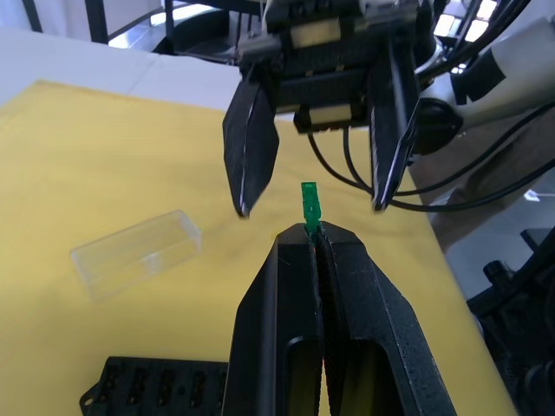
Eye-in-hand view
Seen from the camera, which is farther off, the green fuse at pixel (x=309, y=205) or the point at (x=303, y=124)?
point at (x=303, y=124)

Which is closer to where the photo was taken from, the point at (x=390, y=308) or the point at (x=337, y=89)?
point at (x=390, y=308)

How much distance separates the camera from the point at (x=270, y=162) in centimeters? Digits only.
14.3

